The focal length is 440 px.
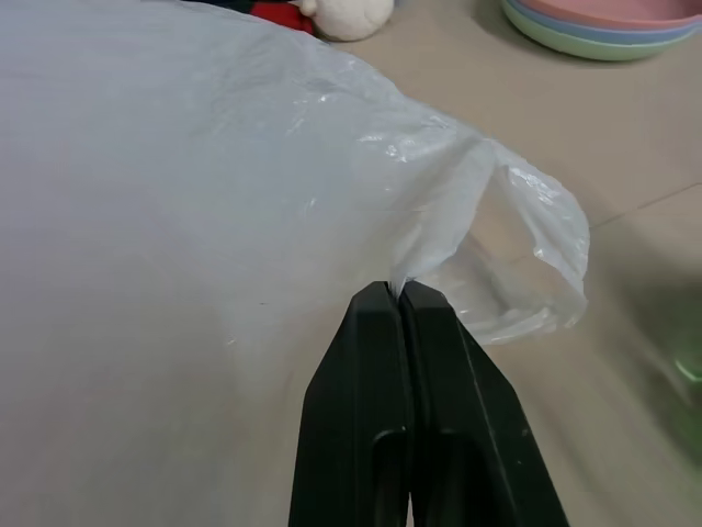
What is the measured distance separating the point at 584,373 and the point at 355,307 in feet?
0.609

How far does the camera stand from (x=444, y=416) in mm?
57

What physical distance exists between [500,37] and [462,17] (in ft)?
0.177

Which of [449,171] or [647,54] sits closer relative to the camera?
[449,171]

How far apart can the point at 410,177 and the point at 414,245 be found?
4.3 cm

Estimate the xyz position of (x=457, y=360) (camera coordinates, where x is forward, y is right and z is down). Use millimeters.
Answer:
(64, 16, 14)

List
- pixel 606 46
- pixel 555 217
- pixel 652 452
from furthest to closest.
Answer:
pixel 606 46 → pixel 652 452 → pixel 555 217

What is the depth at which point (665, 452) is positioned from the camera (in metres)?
0.195

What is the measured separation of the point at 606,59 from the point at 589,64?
0.014 meters

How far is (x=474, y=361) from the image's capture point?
0.065 m

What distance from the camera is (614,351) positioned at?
22.2cm

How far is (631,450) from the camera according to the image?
0.195m

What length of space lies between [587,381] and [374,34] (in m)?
0.371

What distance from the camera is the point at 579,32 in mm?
372

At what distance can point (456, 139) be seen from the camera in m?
0.127

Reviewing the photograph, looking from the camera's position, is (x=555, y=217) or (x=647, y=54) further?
(x=647, y=54)

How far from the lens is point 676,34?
36.9cm

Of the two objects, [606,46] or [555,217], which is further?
[606,46]

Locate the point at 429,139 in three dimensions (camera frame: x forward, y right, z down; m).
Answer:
(0.131, 0.024, -0.038)

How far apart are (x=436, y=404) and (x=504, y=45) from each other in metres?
0.444

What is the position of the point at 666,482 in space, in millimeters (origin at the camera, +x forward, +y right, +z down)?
(187, 138, 95)

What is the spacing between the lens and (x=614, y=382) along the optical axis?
21.3 centimetres

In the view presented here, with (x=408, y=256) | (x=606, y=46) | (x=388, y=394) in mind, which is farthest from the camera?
(x=606, y=46)
